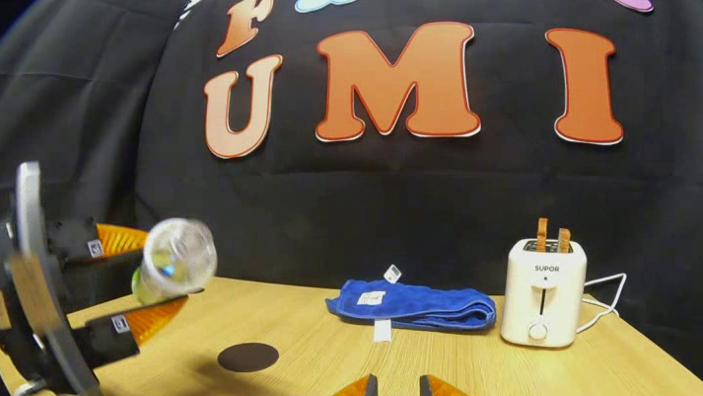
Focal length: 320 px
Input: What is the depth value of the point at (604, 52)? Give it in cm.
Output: 41.3 cm
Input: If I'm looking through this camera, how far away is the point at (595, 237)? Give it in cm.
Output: 46.6 cm
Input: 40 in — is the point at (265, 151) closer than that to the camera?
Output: Yes
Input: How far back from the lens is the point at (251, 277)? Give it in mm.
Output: 812 mm
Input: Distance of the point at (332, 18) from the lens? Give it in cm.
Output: 69.2 cm
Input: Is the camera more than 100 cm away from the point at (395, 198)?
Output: No
